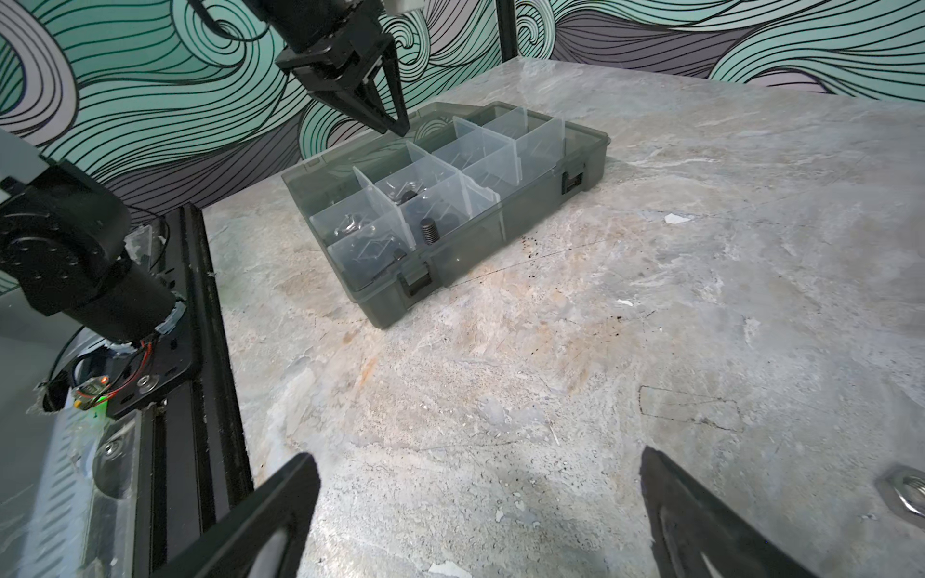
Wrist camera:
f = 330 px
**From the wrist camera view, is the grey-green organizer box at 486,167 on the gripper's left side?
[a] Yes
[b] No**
[b] No

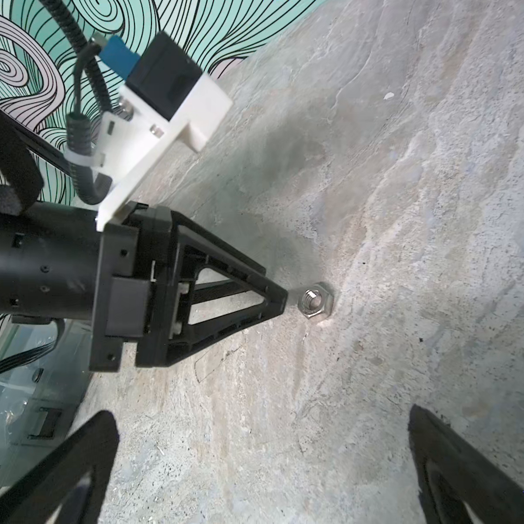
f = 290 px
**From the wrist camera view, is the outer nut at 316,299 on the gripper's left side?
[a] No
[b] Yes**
[a] No

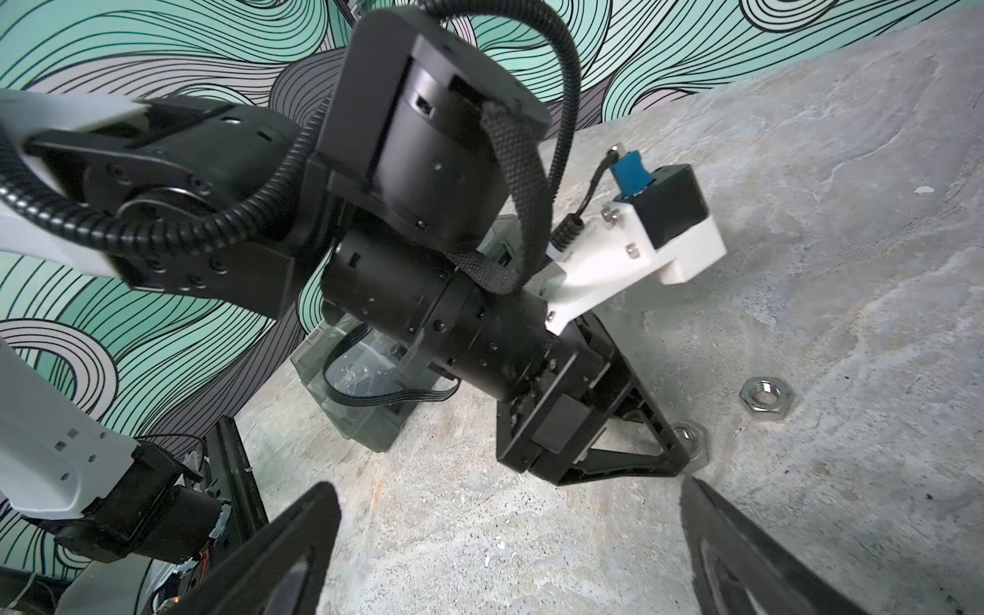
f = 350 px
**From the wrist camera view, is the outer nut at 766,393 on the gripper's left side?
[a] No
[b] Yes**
[a] No

